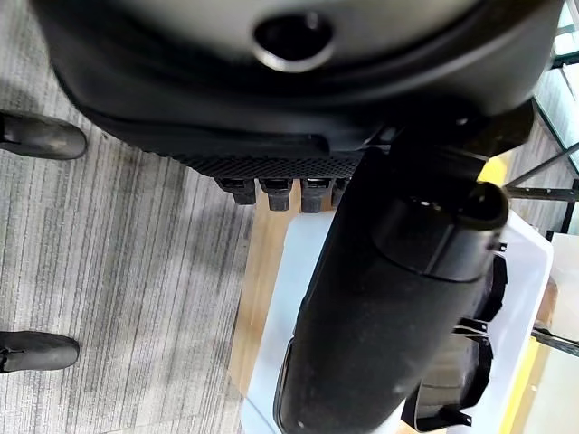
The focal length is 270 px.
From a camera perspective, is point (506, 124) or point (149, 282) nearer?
point (506, 124)

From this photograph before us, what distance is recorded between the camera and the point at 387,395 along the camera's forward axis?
3.15 inches

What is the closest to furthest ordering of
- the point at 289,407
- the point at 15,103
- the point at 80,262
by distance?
the point at 289,407 → the point at 15,103 → the point at 80,262

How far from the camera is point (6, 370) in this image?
17.09 inches

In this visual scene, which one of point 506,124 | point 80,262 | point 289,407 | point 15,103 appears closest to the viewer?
point 506,124

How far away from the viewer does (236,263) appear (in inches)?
25.55

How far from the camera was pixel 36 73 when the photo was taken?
0.408 meters

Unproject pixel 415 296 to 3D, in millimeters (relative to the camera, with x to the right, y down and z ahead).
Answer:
(27, 16, 66)

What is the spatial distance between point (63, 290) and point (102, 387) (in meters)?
0.217

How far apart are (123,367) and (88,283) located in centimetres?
19.5

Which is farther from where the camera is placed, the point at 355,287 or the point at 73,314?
the point at 73,314

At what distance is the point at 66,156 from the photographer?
0.448 metres

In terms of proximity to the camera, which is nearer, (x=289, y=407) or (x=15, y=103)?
(x=289, y=407)

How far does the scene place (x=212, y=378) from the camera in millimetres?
680

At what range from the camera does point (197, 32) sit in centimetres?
4.4

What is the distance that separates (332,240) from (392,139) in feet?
0.094

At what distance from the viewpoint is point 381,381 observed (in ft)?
0.256

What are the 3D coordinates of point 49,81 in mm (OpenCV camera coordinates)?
(-394, -228, 419)

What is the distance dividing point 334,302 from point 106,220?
1.842 ft

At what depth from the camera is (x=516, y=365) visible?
493 mm

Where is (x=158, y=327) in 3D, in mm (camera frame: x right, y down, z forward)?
(-306, 210, 584)

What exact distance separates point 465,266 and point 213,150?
2.53 inches

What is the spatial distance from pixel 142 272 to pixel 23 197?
0.218m
